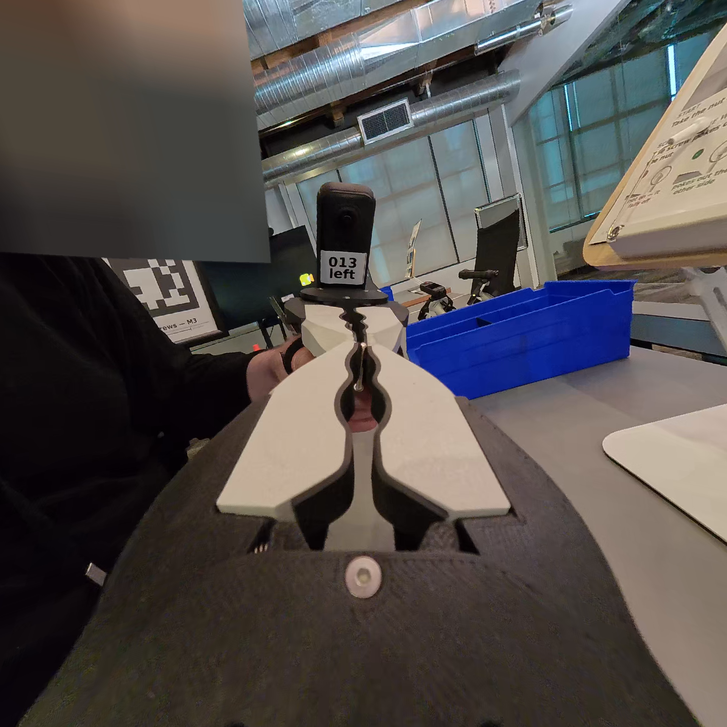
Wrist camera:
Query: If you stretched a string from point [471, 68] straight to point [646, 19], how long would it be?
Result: 6.3 ft
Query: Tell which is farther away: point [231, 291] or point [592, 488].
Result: point [231, 291]
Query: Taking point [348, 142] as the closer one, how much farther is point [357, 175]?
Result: 2.5 ft
